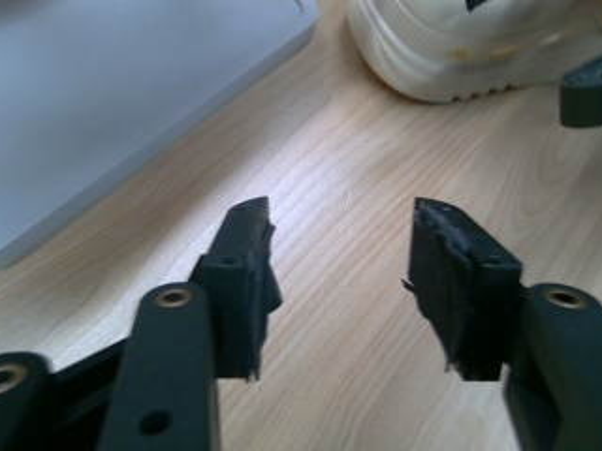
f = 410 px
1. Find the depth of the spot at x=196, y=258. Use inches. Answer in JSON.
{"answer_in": 7.3}
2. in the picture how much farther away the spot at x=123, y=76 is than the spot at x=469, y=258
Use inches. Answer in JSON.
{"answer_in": 5.1}
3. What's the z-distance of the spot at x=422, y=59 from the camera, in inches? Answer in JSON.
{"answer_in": 8.9}
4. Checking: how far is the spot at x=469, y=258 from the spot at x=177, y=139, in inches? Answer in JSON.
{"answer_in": 6.6}
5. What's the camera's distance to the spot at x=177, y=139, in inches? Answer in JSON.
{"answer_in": 8.2}
